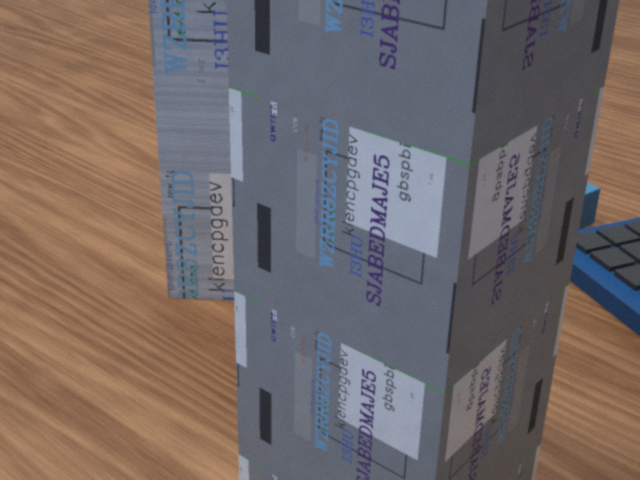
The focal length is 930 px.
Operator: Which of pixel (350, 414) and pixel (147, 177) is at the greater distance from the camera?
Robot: In terms of distance to the camera, between pixel (350, 414) and pixel (147, 177) the larger belongs to pixel (147, 177).
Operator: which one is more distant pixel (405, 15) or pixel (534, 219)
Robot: Of the two, pixel (405, 15) and pixel (534, 219), the farther is pixel (534, 219).
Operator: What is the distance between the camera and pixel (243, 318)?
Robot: Measured from the camera, pixel (243, 318) is 0.282 m away.
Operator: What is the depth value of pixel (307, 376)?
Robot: Pixel (307, 376) sits 0.273 m from the camera.
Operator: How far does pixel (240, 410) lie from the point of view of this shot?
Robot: Pixel (240, 410) has a depth from the camera of 0.301 m.
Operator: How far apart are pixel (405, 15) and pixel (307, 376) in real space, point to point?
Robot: Pixel (405, 15) and pixel (307, 376) are 0.115 m apart.
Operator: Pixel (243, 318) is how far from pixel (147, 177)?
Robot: Measured point to point, pixel (147, 177) and pixel (243, 318) are 0.317 m apart.
